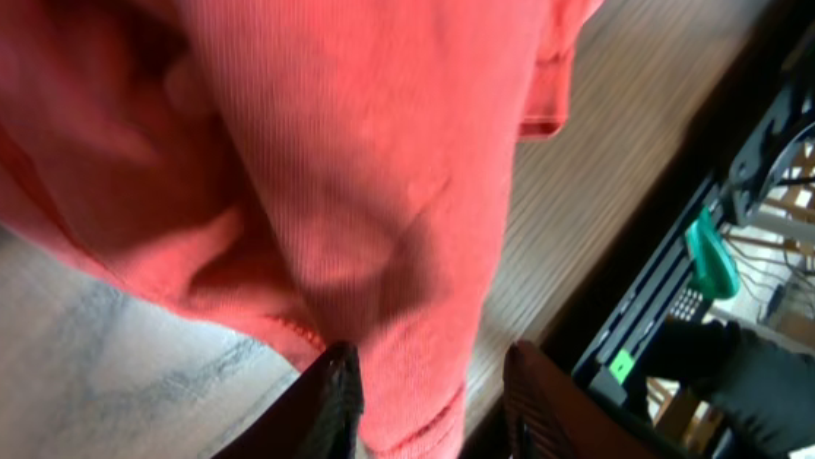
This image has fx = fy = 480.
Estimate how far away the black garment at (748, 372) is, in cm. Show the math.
Actual size ≈ 16.3 cm
Edges: (732, 426), (759, 338)
Apparent size = √((759 − 732)² + (426 − 338)²) = 92 px
Distance = focal length × actual size / apparent size = 480 × 16.3 / 92 = 85.0 cm
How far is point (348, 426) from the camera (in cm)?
8.4
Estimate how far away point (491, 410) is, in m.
0.24
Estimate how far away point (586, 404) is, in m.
0.07
